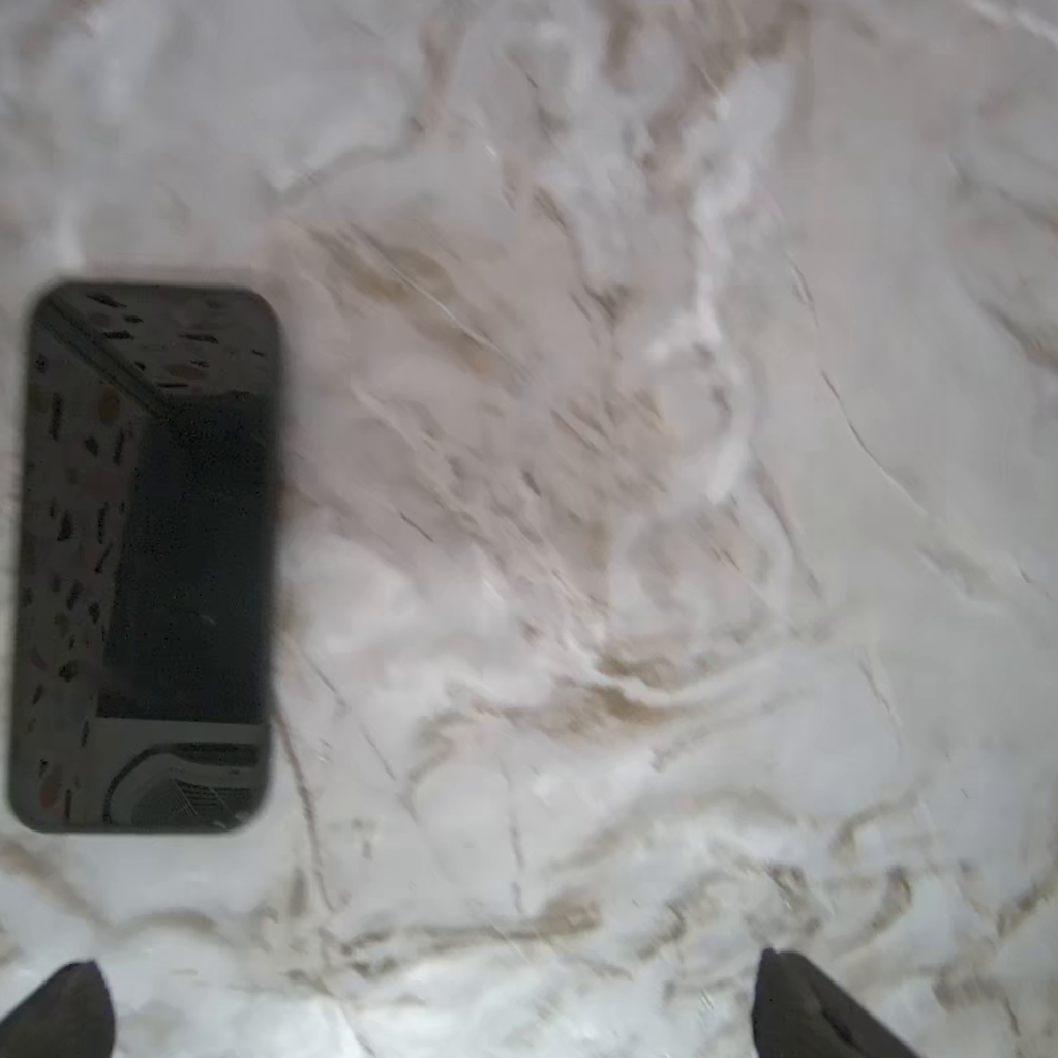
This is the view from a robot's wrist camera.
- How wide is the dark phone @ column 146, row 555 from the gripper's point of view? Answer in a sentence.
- The real width of the dark phone @ column 146, row 555 is roughly 3.0 in.
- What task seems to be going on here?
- Possibly reaching to pick something up
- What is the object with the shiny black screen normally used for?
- It is normally used for making calls, sending messages and running apps.
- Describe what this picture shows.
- A dark phone with a glossy, reflective screen lies on a marble-patterned surface, with two dark gripper tips visible at the bottom corners.
